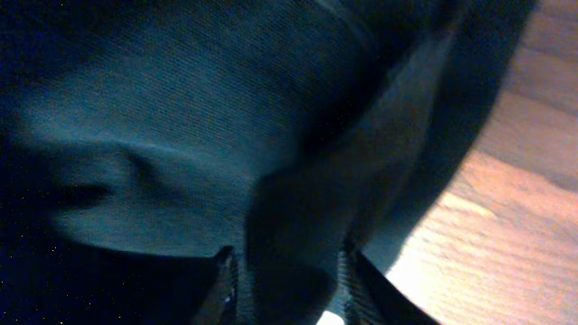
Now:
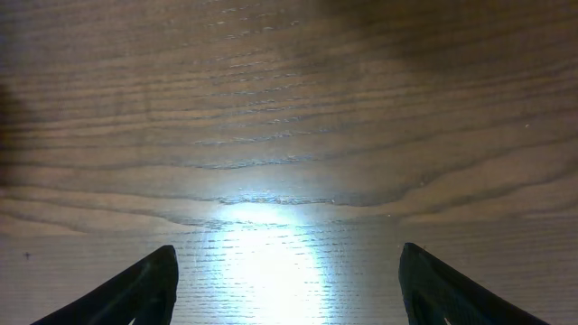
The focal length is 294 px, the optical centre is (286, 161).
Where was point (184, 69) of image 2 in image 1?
out of view
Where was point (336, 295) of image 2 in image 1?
out of view
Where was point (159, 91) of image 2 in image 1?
out of view
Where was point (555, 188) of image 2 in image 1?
out of view
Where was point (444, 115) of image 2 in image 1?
out of view
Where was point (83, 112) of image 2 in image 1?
out of view
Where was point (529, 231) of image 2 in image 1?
out of view
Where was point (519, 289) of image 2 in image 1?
out of view
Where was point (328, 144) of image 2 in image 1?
out of view
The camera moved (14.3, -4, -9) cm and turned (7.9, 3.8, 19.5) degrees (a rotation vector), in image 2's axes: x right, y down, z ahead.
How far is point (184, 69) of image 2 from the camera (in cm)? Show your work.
Match in image 1: out of view, so can't triangulate
Estimated depth: about 19.3 cm
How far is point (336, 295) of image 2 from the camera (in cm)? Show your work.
Match in image 1: out of view, so can't triangulate
Estimated depth: about 21.8 cm
